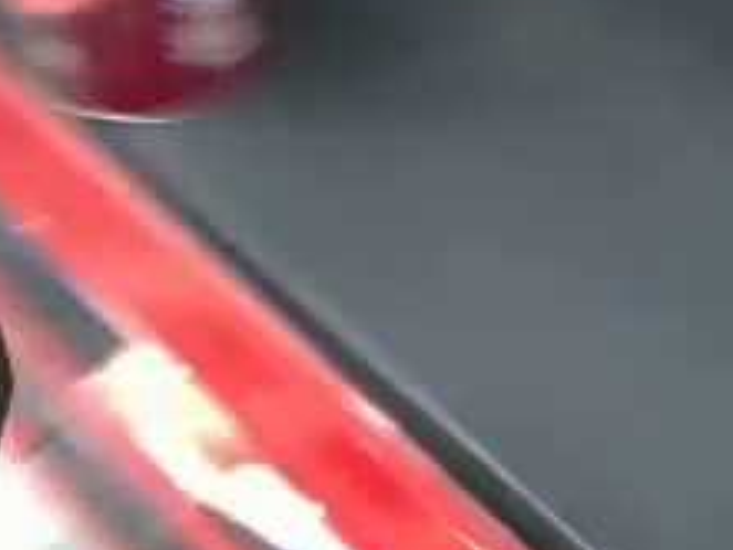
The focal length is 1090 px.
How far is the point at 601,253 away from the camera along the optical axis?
266mm

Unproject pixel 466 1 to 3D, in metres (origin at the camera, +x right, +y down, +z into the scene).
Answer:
(0.027, -0.076, 0.318)

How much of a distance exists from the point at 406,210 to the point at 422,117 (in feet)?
0.102

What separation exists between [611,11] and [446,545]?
0.526ft

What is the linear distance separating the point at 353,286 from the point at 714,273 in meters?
0.086

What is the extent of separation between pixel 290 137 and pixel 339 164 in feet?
0.054

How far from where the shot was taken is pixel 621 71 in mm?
301

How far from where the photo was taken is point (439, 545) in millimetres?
240

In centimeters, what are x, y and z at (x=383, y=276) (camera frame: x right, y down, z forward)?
(0.4, 0.1, 26.4)

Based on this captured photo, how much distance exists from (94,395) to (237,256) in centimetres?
46.7

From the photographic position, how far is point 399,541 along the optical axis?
24.8 centimetres

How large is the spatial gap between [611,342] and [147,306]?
0.398 feet

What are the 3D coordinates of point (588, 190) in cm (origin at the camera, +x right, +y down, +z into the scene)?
(5.5, -2.0, 27.8)

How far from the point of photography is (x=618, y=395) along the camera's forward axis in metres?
0.243

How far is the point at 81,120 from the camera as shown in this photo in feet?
0.984

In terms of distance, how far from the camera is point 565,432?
0.782 ft

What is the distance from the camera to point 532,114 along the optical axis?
293 mm

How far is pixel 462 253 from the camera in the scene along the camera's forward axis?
26.8 centimetres
